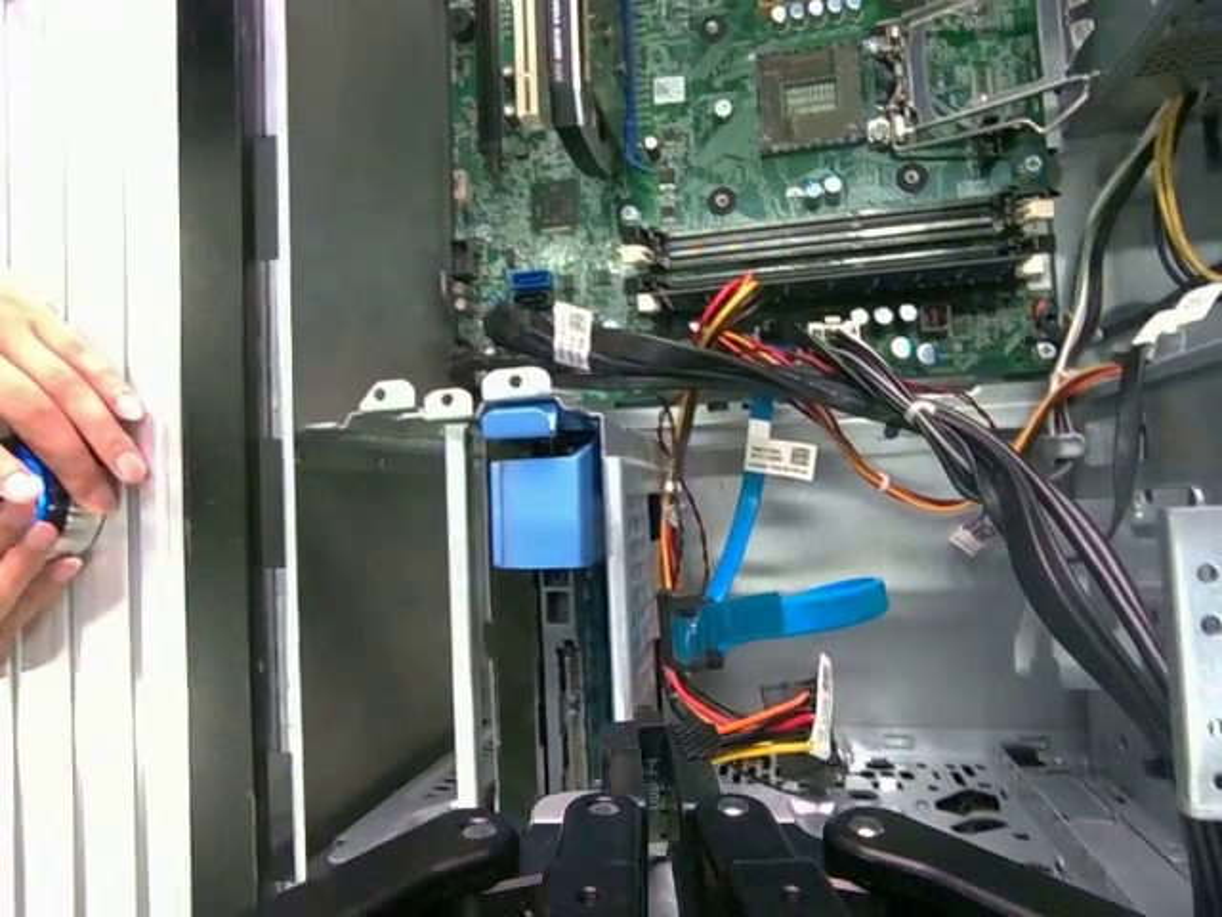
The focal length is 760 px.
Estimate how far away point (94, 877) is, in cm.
39.3
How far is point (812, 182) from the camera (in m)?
0.305
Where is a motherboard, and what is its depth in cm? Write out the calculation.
Position in the image: (846, 151)
Endpoints: (453, 190), (1053, 190)
Apparent size = 1053 − 453 = 600 px
Real size ≈ 24.3 cm
Distance = focal length × real size ÷ apparent size = 760 × 24.3 ÷ 600 = 30.8 cm
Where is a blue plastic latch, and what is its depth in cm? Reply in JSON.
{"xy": [770, 616], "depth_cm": 21.5}
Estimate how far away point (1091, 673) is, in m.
0.182
